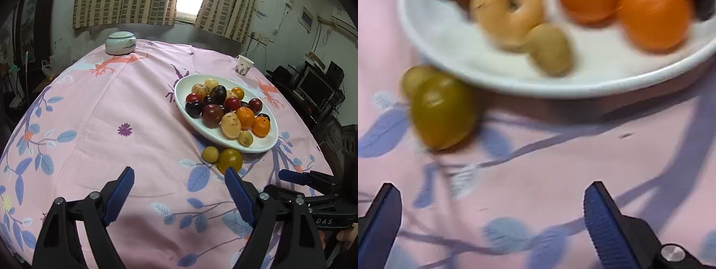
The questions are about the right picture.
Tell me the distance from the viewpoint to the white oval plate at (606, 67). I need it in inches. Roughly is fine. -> 7
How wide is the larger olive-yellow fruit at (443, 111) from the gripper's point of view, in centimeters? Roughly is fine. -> 4
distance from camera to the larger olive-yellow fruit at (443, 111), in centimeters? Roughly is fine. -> 17
